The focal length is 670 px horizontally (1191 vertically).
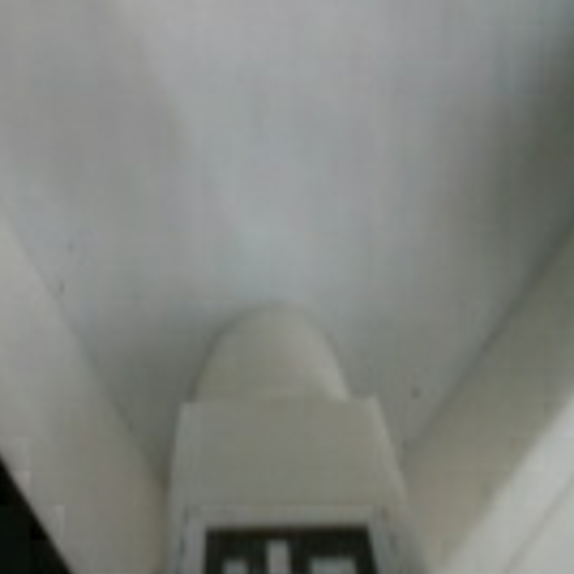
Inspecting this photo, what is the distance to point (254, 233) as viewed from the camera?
0.13 metres

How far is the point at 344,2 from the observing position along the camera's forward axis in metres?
0.12

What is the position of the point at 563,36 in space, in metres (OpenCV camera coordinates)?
(0.051, -0.026, 0.130)

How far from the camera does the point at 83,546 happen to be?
120 millimetres

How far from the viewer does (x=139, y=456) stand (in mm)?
133

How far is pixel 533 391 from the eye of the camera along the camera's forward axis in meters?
0.12

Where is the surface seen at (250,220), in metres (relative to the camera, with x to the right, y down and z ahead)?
(-0.007, -0.007, 0.130)

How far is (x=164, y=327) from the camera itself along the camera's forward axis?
0.432 feet

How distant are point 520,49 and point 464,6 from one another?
0.01 metres

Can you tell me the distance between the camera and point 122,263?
0.423ft

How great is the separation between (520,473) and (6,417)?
89 mm

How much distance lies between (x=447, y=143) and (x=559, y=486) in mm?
40

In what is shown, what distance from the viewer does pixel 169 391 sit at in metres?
0.13

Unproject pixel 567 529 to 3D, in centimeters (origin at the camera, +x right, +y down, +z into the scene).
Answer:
(4.6, 2.2, 11.4)

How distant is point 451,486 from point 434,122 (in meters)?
0.04

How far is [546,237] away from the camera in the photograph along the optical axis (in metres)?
0.14

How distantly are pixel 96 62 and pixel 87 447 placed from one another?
0.04 m
